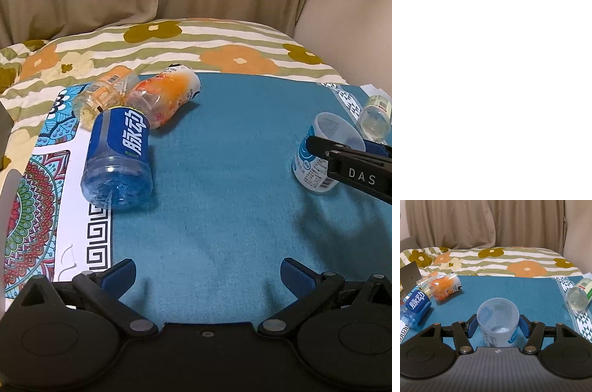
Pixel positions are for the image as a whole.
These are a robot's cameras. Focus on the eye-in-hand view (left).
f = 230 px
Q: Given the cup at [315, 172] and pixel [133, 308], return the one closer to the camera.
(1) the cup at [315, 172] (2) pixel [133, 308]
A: 2
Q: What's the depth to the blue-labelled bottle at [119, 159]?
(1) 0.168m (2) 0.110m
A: 1
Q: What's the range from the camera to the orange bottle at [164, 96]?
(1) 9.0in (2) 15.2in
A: 1
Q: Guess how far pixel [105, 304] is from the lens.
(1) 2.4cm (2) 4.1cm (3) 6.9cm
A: 3
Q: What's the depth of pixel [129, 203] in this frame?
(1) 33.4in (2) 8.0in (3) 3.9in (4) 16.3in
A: 2
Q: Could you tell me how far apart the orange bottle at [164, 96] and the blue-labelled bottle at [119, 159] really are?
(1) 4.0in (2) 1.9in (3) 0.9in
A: 1
